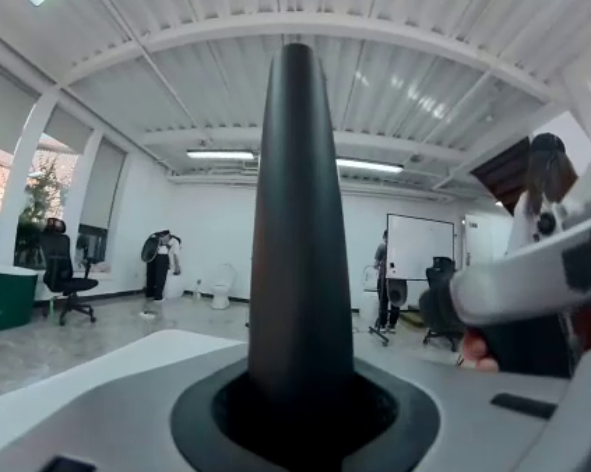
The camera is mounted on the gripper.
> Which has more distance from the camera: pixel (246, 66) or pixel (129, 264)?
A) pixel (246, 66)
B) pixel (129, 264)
B
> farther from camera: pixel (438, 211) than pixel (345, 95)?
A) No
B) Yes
B
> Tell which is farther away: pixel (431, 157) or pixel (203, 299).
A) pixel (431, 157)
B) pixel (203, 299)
B
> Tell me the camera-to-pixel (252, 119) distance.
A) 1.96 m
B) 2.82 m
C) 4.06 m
B
